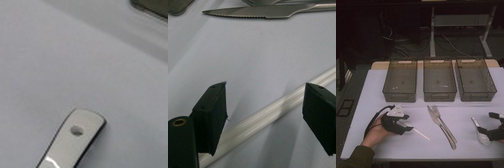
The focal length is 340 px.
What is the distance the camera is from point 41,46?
20.7 cm

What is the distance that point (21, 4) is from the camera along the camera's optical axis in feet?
0.76

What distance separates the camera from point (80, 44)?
0.21 metres

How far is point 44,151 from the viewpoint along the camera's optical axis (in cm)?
16.3

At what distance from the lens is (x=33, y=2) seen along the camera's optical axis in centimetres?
23.3

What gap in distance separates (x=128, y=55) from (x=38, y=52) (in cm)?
5.1

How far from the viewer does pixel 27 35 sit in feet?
0.70

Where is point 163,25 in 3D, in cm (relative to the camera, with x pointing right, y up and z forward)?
(4.7, 3.5, 22.2)

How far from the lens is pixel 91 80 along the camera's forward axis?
19.2 cm

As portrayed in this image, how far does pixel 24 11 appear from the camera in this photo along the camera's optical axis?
22.6 centimetres

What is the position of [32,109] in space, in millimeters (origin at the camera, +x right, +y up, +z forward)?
(-27, -13, 177)

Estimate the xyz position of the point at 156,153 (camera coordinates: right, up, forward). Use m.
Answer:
(0.032, -0.032, 0.167)

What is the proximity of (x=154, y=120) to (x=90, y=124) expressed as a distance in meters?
0.03

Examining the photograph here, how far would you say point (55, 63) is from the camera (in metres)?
0.20
